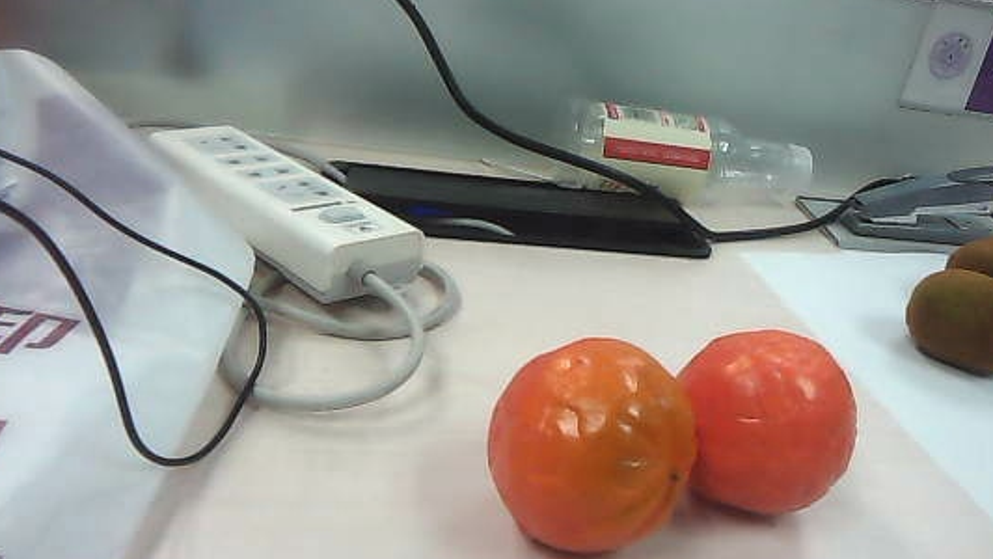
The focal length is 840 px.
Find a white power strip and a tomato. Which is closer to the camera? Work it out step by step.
White power strip: pixel (304, 224), depth ≈ 42.3 cm
Tomato: pixel (591, 429), depth ≈ 28.3 cm
Compare the depths: 28.3 < 42.3
Answer: tomato
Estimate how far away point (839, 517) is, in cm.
36.4
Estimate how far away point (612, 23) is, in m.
0.629
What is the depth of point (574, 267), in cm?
53.4
